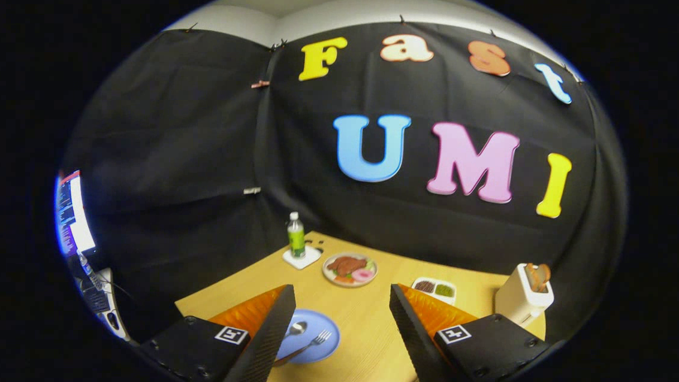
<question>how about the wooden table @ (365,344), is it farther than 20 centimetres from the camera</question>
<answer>Yes</answer>
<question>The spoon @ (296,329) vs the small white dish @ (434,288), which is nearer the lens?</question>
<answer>That's the spoon.</answer>
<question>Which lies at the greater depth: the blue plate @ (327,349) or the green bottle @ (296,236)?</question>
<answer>The green bottle sits farther back.</answer>
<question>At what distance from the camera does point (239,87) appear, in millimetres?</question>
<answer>Close to 833 millimetres.</answer>
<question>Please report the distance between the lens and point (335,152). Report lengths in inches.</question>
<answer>Its depth is about 34.6 inches.</answer>
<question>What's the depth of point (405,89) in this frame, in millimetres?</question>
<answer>Roughly 661 millimetres.</answer>
